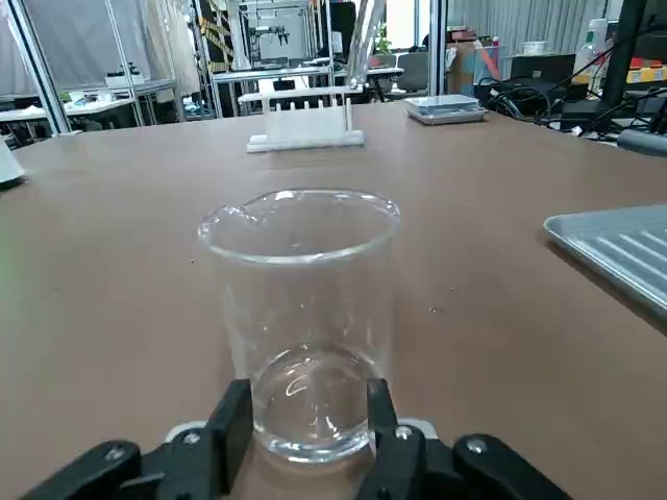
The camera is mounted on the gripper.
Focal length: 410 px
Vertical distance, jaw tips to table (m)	0.038
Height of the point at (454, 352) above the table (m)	0.000
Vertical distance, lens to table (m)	0.154
